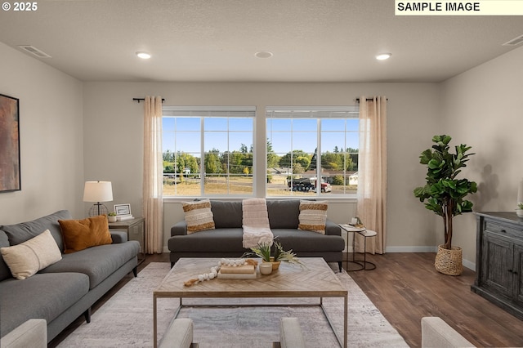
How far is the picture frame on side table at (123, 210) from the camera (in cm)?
477.3
